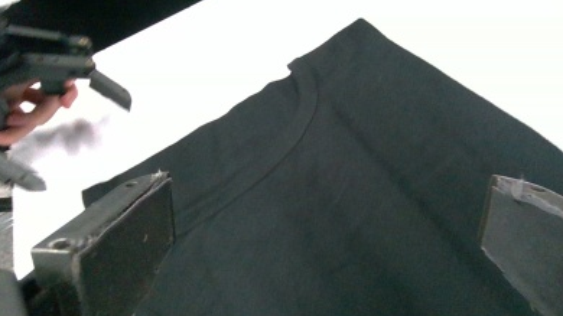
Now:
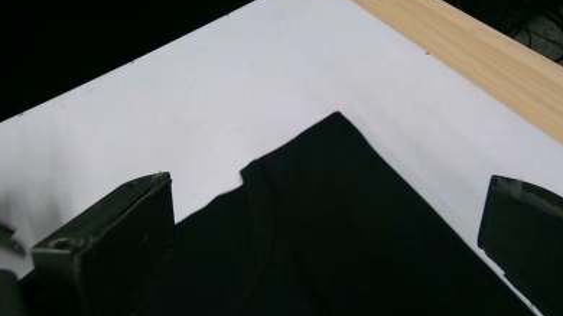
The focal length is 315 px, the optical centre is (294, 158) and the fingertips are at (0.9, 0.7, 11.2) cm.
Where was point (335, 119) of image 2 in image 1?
[360, 25]
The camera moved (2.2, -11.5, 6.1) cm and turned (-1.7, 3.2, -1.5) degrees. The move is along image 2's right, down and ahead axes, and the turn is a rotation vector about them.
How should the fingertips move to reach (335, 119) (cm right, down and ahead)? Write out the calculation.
Match in image 1: (360, 25)
Lens distortion: small
With the camera's turn undone = (360, 25) rotated by (1.7, -3.2, 1.5) degrees = (346, 17)
Disparity in y = 17 - 119 = -102 px
Pixels from centre = 17 - 158 = -141 px
Depth = (focal length * move down - pixels from centre * move ahead) / disparity = (315 * (-11.5) - (-141) * 6.1) / (-102) = (-3622.5 - (-860.1)) / (-102) = -2762.4 / (-102) = 27.1 cm
Right of the camera = (x - centre x) * depth / focal length = (335 - 294) * 27.1 / 315 = 3.5 cm
Down from the camera = (y - centre y) * depth / focal length = (119 - 158) * 27.1 / 315 = -3.4 cm
Offset = (right, down, depth) - fingertips = (3.5, -3.4, 27.1) - (0.9, 0.7, 11.2) = (2.6, -4.1, 15.9) cm
Between the fingers? no
